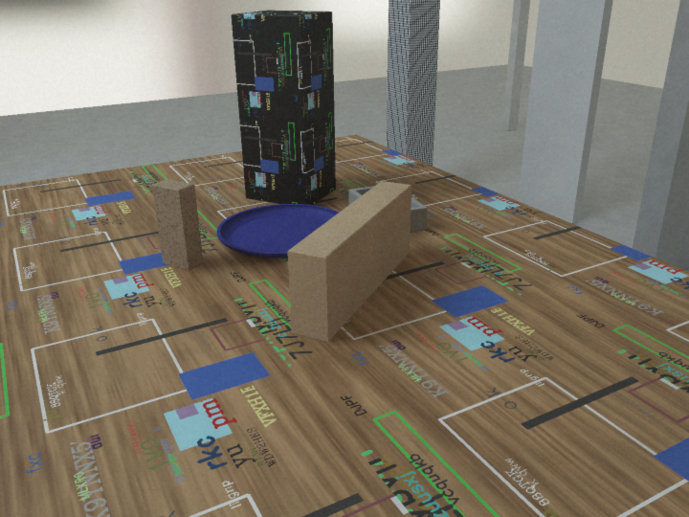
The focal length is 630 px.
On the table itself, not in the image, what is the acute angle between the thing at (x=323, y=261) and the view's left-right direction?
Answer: 65 degrees
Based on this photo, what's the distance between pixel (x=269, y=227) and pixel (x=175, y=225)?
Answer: 12.8 cm
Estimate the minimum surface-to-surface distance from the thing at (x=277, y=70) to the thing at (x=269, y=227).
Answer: 1.5 cm
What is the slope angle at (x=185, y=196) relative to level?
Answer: 90 degrees
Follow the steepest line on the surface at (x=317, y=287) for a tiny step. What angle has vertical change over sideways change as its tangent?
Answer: 90 degrees
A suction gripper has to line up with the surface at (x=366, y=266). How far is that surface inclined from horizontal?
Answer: 90 degrees
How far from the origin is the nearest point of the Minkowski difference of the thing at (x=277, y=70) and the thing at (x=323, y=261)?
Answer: 14.1 cm
